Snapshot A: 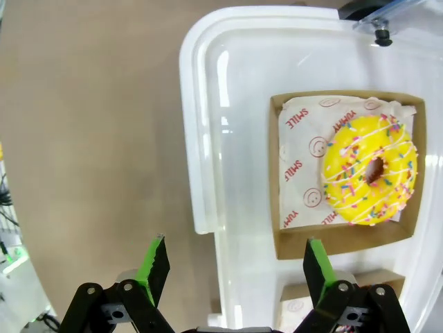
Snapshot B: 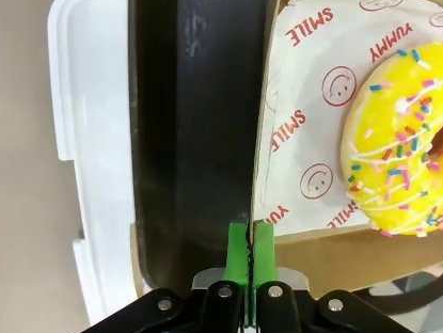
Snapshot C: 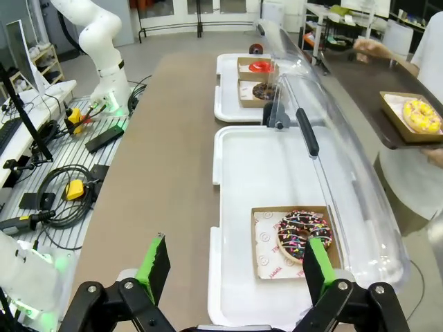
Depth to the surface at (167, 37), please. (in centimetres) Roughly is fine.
374
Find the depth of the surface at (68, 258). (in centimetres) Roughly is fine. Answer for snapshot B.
45
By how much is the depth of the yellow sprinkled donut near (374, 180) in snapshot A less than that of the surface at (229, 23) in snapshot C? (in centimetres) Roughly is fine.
366
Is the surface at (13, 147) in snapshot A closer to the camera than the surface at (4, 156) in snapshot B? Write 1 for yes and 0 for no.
1
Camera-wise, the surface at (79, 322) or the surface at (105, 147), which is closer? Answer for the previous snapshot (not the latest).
surface at (105, 147)
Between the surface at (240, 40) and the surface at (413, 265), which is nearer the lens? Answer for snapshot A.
surface at (240, 40)
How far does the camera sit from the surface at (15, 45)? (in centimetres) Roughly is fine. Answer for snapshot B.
35
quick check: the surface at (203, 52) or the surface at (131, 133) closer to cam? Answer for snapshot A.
surface at (203, 52)
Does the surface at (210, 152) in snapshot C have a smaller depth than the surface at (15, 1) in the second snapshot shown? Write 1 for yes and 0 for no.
0
